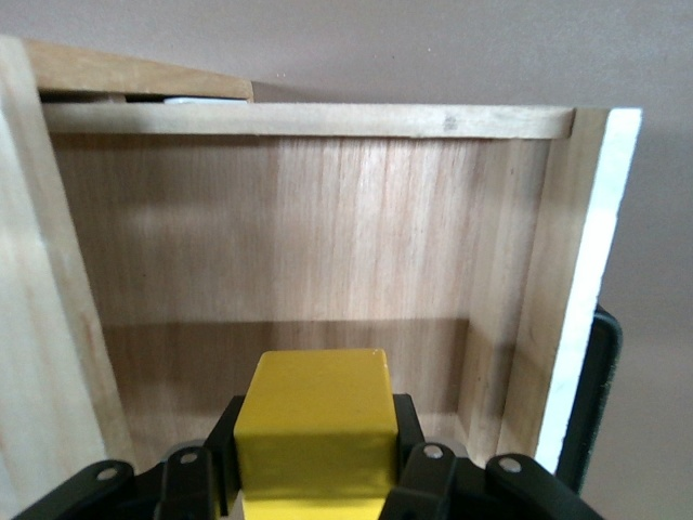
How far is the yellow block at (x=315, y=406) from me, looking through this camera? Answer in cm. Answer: 13.9 cm.
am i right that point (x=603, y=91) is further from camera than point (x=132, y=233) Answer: Yep.
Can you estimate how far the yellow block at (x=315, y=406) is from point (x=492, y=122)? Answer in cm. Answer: 10.5 cm.
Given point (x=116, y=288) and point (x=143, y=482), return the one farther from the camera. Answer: Point (x=116, y=288).
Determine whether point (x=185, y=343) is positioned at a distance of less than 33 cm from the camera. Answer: Yep.
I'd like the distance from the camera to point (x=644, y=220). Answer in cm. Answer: 29.4 cm.
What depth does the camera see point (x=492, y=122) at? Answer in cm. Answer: 12.4 cm.
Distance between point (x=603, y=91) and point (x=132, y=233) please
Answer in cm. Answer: 28.9 cm.
